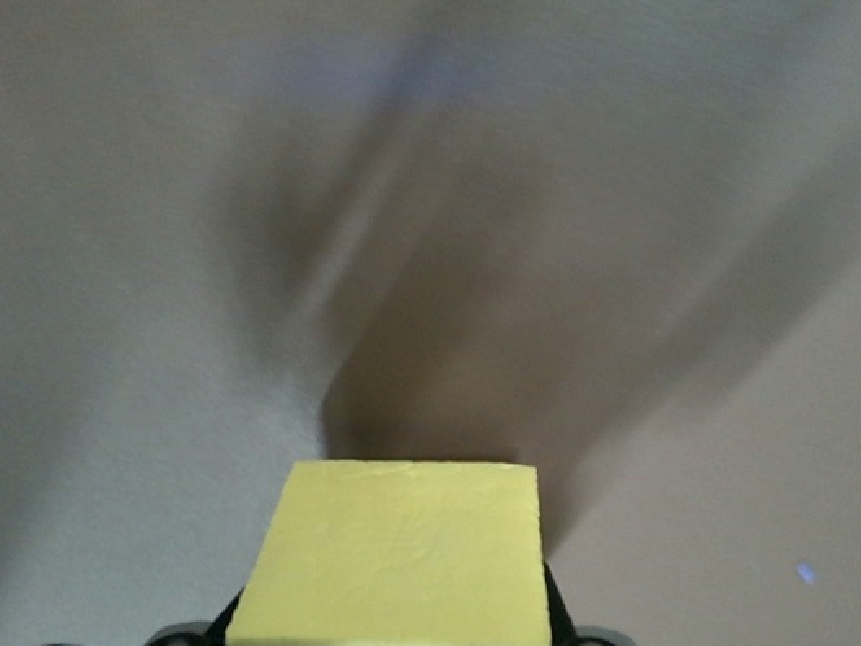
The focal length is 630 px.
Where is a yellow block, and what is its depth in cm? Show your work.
Location: (388, 633)
Endpoints: (238, 608), (546, 608)
Size in pixels = 546 − 238 = 308 px
Actual size ≈ 5.7 cm
Distance from the camera = focal length × actual size / size in pixels = 630 × 5.7 / 308 = 11.7 cm
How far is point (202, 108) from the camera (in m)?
0.14
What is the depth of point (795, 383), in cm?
16.4
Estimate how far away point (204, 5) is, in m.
0.13
